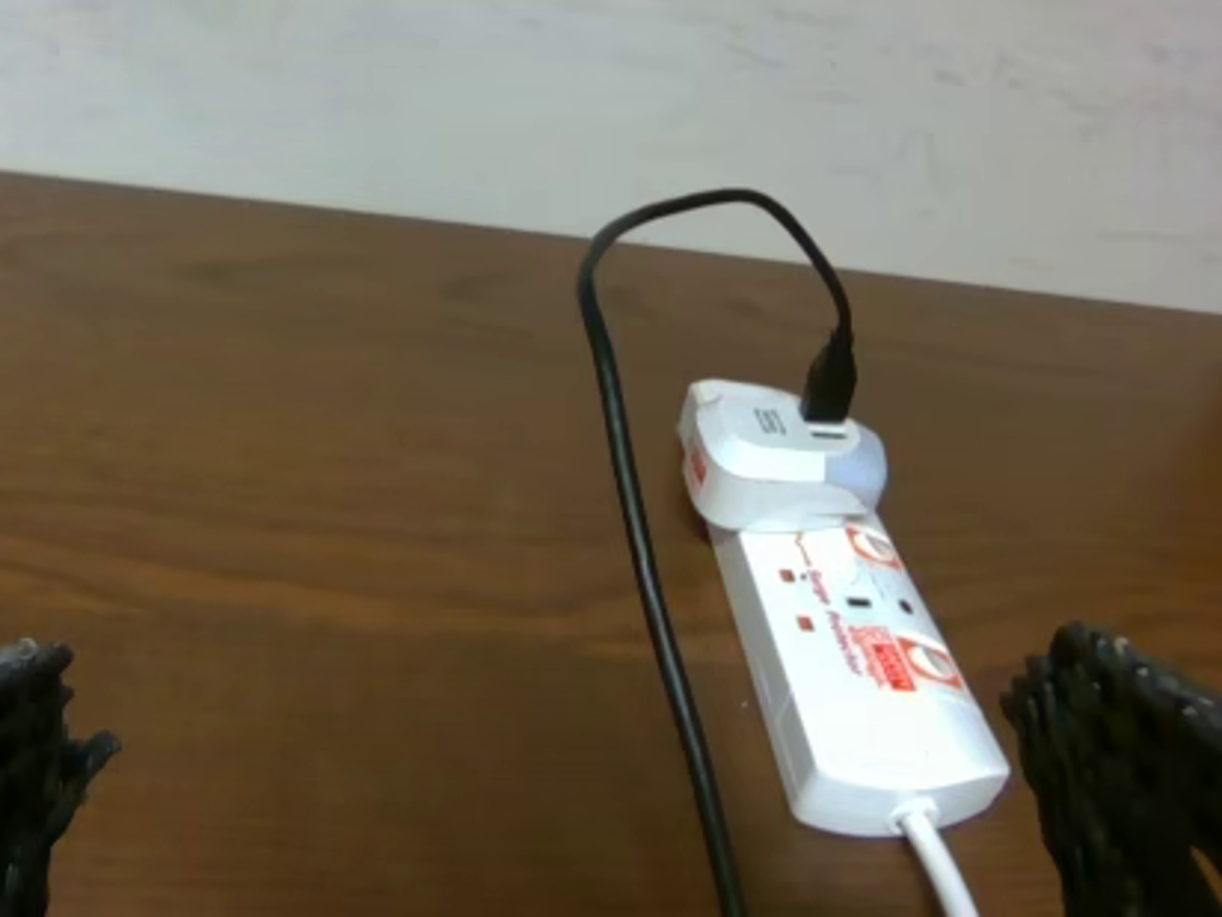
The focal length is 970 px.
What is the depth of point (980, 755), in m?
0.276
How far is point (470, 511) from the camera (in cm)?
37.2
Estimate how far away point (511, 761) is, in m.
0.278
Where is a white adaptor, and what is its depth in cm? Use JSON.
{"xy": [894, 764], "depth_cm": 27.0}
